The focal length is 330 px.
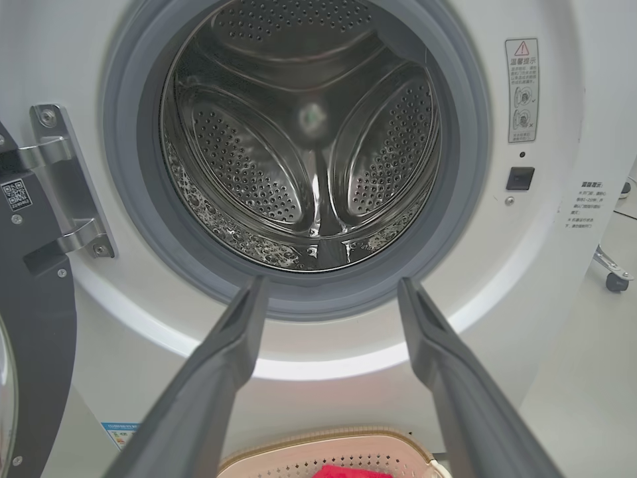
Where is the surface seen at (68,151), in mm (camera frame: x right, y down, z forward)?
(-203, -72, 271)

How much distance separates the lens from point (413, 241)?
30.7 centimetres

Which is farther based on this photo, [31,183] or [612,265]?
[612,265]

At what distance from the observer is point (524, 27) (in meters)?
0.210

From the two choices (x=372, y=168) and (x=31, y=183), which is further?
(x=372, y=168)

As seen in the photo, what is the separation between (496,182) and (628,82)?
110 mm

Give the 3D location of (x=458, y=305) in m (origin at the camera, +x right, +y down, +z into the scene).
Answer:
(0.146, 0.069, 0.325)

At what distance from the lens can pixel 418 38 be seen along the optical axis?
0.789 feet

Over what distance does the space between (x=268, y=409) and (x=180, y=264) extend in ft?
0.733

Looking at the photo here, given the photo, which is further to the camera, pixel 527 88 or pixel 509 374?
pixel 509 374

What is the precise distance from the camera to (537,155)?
9.89 inches

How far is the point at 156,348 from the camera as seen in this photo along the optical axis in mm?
349

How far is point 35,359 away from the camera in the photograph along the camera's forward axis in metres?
0.251

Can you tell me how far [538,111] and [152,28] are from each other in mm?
291

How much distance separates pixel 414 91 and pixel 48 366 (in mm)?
606

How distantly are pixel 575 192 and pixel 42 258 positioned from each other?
43.7cm

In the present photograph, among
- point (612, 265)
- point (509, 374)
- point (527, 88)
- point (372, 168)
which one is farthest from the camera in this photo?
point (612, 265)

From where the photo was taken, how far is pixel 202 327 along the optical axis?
0.354 meters

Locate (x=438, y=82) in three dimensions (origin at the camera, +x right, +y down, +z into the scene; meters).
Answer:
(0.096, -0.126, 0.257)

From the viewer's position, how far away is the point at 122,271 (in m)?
0.326

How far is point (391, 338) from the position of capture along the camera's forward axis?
0.354 metres

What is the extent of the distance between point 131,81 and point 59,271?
0.538ft

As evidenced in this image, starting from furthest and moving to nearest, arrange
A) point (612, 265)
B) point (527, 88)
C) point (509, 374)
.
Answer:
point (612, 265)
point (509, 374)
point (527, 88)
